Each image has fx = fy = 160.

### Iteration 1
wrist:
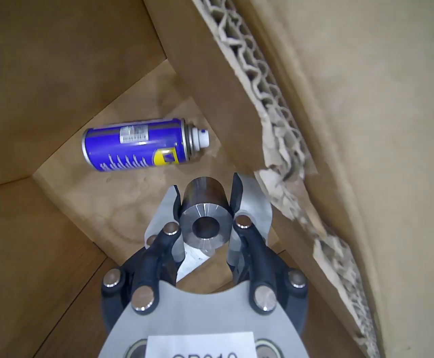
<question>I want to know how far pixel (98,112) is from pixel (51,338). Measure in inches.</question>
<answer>About 8.5 inches.</answer>

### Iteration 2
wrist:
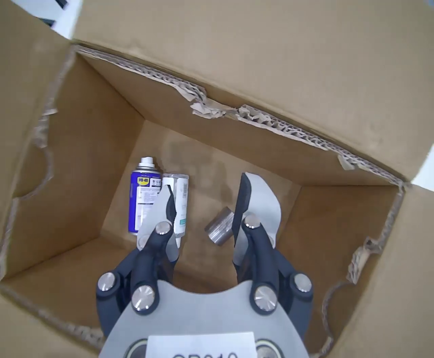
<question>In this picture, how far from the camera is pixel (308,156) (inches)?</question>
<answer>About 5.9 inches.</answer>
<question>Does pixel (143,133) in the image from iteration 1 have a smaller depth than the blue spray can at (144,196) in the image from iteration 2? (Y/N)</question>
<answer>Y.</answer>
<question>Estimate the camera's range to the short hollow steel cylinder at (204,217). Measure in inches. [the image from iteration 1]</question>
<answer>About 4.1 inches.</answer>

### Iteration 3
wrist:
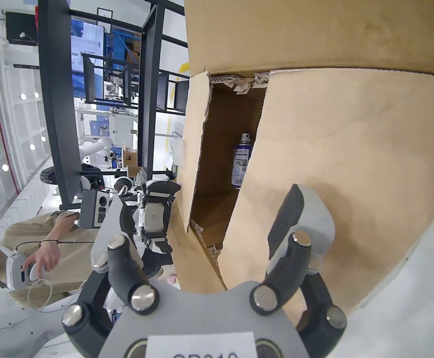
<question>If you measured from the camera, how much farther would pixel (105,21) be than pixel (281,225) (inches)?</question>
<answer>About 22.2 inches.</answer>
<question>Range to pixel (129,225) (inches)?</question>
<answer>About 3.7 inches.</answer>
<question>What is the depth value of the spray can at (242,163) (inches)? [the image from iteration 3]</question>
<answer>About 13.4 inches.</answer>
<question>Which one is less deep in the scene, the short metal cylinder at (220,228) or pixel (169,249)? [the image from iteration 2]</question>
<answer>Pixel (169,249).</answer>
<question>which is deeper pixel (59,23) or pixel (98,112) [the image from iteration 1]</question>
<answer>Pixel (98,112).</answer>
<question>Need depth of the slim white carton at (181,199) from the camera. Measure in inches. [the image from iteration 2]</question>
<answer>About 9.5 inches.</answer>
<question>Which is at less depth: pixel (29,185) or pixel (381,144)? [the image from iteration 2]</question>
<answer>Pixel (381,144).</answer>
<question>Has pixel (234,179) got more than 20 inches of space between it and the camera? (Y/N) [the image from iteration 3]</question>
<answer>N.</answer>
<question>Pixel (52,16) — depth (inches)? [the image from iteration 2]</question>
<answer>About 11.3 inches.</answer>
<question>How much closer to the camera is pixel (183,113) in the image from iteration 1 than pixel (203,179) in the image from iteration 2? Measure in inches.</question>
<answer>3.6 inches.</answer>
